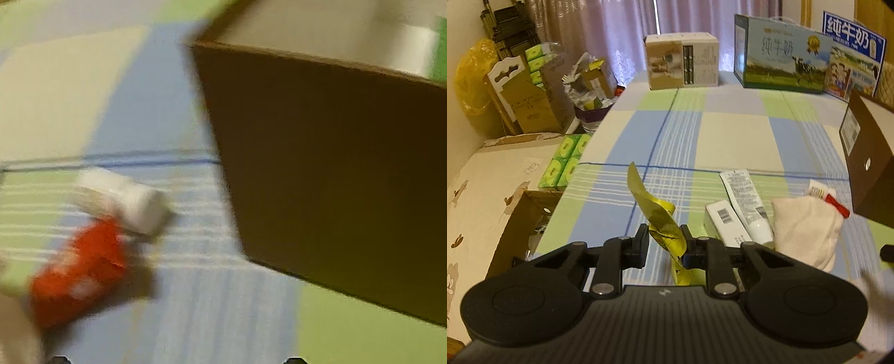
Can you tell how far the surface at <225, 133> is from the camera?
Approximately 19.3cm.
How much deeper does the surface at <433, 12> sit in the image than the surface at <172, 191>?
Approximately 6.1cm.
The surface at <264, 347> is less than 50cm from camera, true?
Yes.
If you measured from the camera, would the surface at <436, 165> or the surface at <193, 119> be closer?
The surface at <436, 165>.
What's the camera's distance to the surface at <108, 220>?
Approximately 24.6cm.
